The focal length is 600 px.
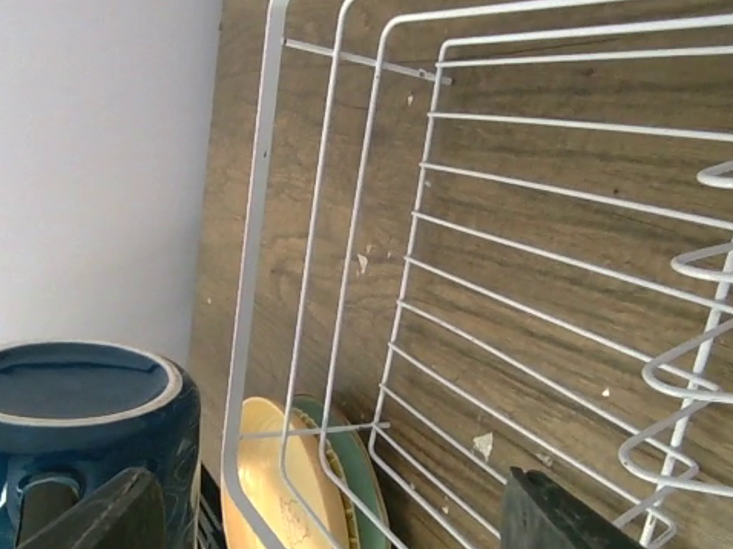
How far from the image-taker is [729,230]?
0.812ft

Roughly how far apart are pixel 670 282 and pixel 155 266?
25.97 inches

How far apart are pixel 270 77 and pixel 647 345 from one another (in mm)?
231

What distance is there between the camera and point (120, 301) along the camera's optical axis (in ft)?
2.51

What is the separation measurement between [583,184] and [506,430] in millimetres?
139

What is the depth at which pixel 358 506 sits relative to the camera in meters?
0.40

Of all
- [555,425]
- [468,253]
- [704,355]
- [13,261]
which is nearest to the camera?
[704,355]

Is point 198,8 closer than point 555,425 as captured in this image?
No

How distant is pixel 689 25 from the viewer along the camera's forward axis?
10.22 inches

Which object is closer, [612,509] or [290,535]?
[612,509]

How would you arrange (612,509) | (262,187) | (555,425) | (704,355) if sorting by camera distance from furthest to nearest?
(262,187)
(555,425)
(612,509)
(704,355)

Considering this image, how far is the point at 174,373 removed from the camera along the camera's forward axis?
194 mm

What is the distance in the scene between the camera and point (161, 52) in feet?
2.35

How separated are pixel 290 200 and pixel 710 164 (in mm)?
359

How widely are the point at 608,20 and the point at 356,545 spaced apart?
0.34m

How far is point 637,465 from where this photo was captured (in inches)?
10.72

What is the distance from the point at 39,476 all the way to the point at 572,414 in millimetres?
246

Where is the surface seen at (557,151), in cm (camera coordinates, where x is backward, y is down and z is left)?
(-31.4, -6.3, -9.7)

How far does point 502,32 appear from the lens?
0.34 m

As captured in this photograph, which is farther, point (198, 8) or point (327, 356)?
point (198, 8)

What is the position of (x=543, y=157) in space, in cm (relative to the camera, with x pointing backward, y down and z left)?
(-32.1, -6.1, -9.2)

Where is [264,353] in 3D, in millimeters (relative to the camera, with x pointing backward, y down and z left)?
(-589, 79, 102)

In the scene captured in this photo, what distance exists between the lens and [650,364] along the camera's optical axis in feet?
0.88
